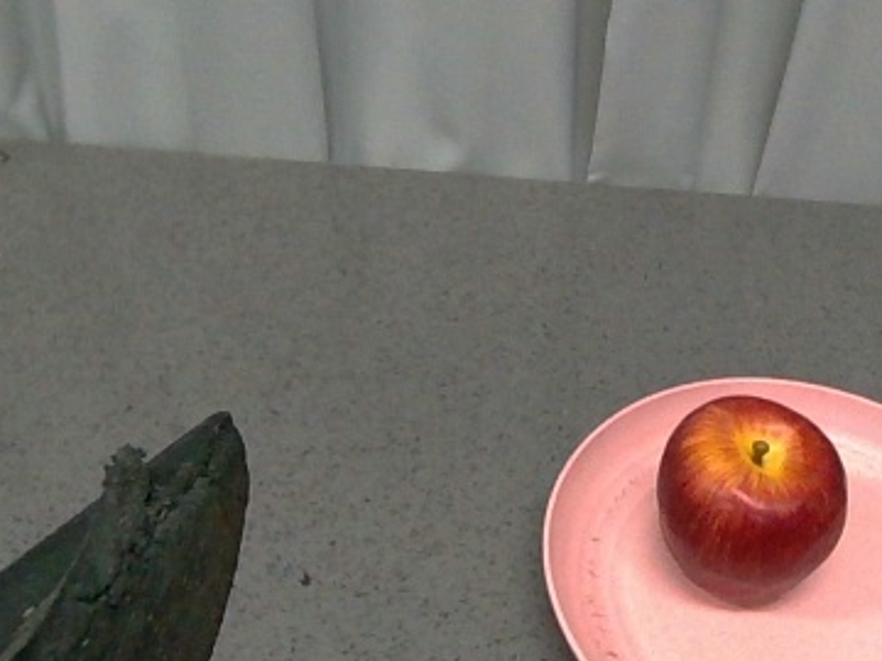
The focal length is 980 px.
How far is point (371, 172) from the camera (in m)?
0.739
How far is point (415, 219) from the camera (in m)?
0.688
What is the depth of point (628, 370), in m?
0.560
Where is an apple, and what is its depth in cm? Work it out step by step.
Pixel: (748, 488)
Edges: (676, 425), (818, 567)
Size in pixels = sqrt((818 - 676)**2 + (567 - 425)**2) = 201 px
True size ~ 8.0 cm
Distance = focal length * true size / size in pixels = 980 * 8.0 / 201 = 39.0 cm
